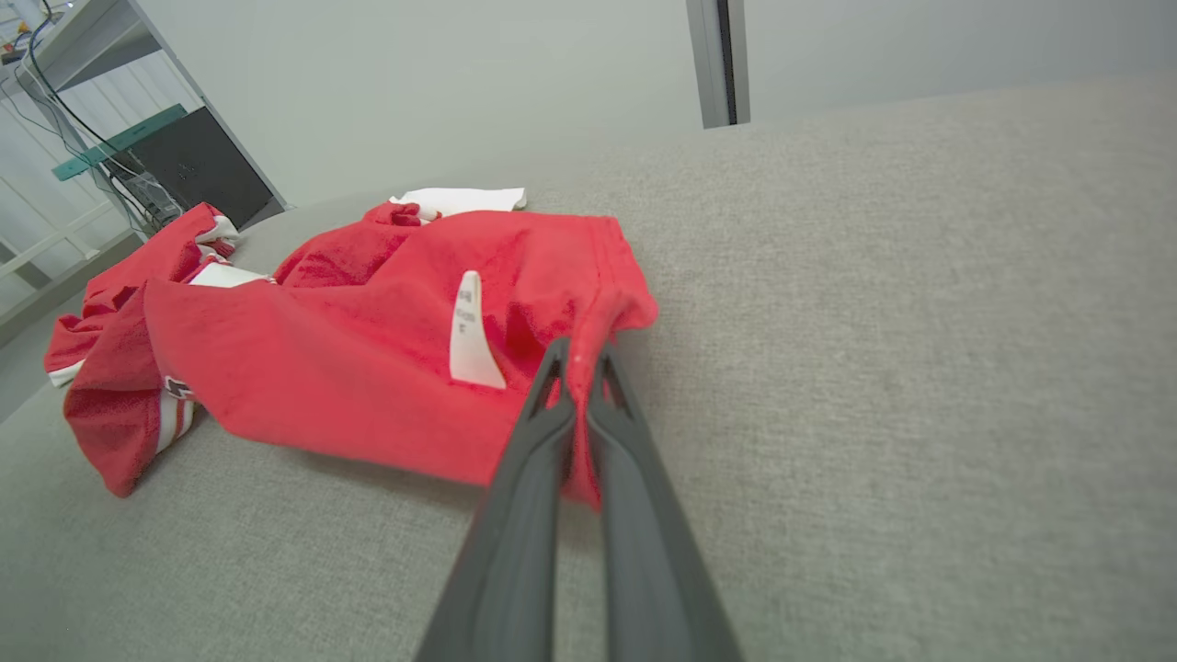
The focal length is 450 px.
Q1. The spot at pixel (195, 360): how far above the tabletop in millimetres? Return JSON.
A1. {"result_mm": 53}

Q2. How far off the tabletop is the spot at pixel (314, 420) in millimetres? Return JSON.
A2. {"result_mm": 33}

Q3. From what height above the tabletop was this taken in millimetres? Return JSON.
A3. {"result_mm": 140}

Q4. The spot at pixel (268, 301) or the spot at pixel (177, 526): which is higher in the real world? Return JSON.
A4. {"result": "spot at pixel (268, 301)"}

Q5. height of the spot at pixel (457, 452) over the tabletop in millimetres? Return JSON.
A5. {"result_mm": 26}

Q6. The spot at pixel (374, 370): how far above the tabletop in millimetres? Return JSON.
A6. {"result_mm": 43}

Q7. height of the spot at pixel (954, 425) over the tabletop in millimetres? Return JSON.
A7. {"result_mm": 0}

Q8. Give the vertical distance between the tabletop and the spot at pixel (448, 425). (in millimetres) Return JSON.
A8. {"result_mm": 31}

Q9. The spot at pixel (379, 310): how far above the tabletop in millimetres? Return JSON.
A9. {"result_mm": 48}

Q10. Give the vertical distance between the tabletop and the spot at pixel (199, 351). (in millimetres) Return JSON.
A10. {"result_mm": 55}

